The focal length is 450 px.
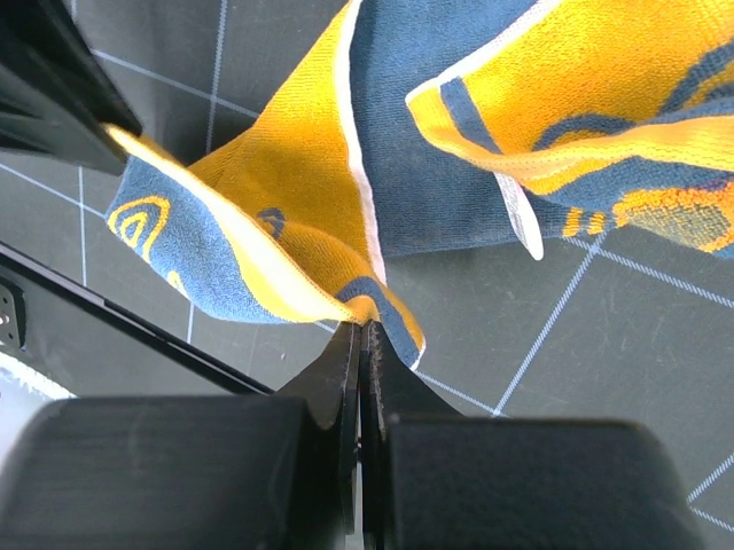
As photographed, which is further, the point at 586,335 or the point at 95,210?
the point at 95,210

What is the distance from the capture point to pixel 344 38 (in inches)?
7.43

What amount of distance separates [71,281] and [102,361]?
0.241 feet

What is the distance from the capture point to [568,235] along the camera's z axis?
201 millimetres

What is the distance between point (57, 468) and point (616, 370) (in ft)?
0.79

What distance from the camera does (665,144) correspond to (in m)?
0.13

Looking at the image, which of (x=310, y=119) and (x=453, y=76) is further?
(x=310, y=119)

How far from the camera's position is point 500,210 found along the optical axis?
207 millimetres

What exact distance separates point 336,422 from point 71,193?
34.1 centimetres

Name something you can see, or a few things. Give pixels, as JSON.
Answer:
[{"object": "hem", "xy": [437, 148]}]

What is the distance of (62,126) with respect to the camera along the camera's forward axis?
0.18 m

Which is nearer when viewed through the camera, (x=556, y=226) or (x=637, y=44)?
(x=637, y=44)

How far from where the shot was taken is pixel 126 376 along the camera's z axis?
37.8cm

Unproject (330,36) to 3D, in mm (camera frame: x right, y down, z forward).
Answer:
(-16, -103, 191)

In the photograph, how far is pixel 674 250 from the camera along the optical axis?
192mm

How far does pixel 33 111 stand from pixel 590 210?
8.52 inches

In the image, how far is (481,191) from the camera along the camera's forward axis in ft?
0.68

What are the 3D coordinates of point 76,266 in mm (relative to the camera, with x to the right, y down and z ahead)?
(-231, -7, 352)
